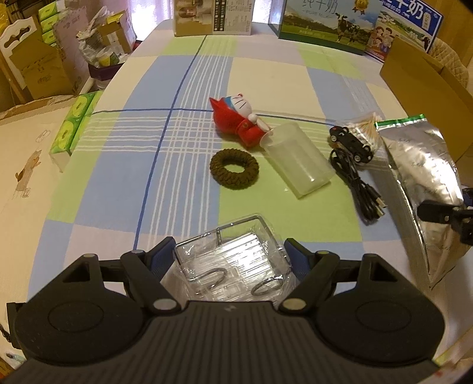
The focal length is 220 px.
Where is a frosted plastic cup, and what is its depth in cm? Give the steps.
Location: (291, 151)
Opposite edges: (272, 128), (319, 187)
Span in pixels = √((319 - 272)² + (187 - 128)²) = 75 px
True span ≈ 8.2 cm
Distance from the camera = focal length × true span / span in pixels = 220 × 8.2 / 75 = 24.1 cm
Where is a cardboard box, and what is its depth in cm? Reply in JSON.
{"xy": [117, 34], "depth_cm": 68.5}
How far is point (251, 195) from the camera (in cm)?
21.8
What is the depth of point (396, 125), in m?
0.19
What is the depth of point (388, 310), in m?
0.05
